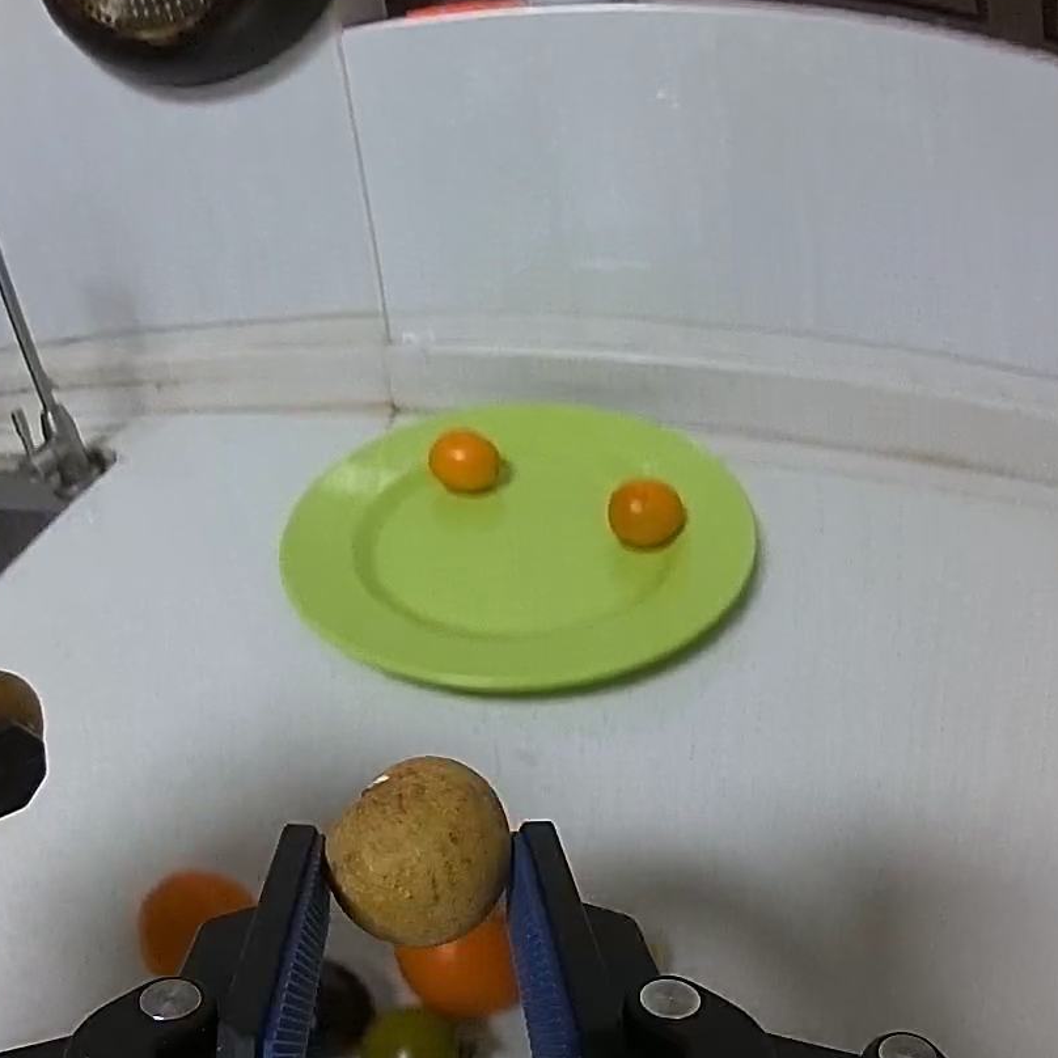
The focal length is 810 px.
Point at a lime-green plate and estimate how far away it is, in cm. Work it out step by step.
Location: (510, 588)
Opposite edges: (280, 547), (756, 547)
Apparent size = 756 - 280 = 476 px
Physical size ≈ 21.4 cm
Depth = focal length * physical size / apparent size = 810 * 21.4 / 476 = 36.4 cm
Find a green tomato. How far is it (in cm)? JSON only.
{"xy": [407, 1049], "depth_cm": 18.8}
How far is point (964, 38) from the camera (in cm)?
24.6
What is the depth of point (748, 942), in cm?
21.6
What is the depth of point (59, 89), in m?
0.417
